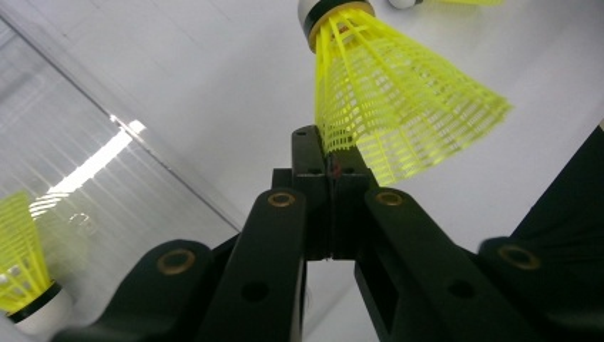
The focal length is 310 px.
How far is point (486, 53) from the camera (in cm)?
25.6
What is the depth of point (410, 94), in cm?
9.6
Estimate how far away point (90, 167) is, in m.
0.21
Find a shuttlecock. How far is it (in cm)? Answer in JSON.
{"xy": [401, 107], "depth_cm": 9.5}
